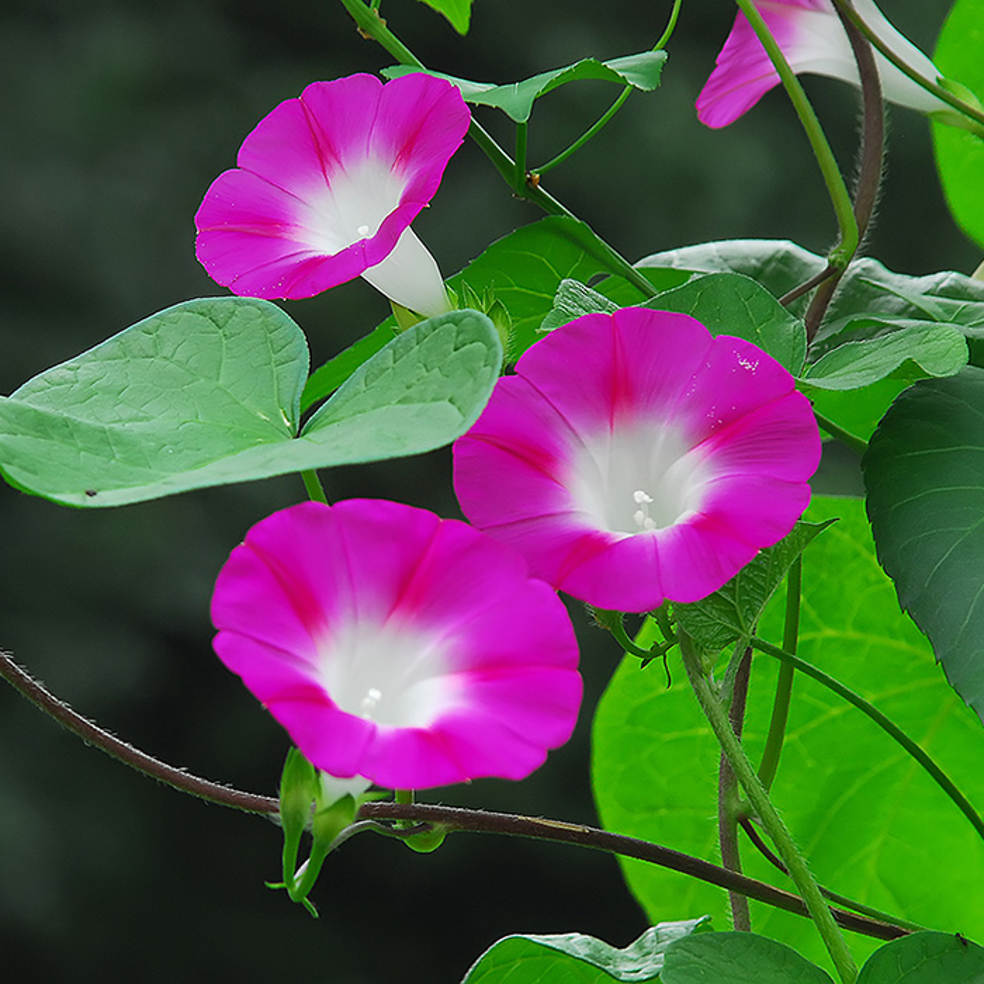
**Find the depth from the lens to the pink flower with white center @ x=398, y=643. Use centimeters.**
28.4

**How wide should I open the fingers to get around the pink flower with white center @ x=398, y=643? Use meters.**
0.050

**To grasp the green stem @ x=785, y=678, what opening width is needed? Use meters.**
0.003

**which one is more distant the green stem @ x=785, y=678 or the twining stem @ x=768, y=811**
green stem

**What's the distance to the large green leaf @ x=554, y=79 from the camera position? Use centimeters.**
35.7

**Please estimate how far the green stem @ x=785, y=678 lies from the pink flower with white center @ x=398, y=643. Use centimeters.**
14.1

